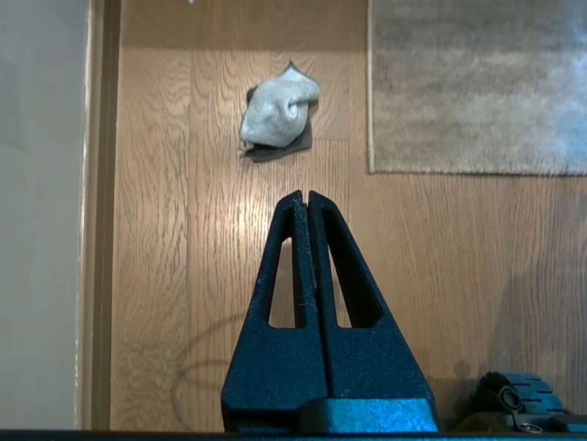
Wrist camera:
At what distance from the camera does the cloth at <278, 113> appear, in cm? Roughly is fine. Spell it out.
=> fifty-three centimetres
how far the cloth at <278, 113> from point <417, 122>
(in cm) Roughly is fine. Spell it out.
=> twenty-three centimetres
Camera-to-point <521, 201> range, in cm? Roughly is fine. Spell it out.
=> sixty-four centimetres
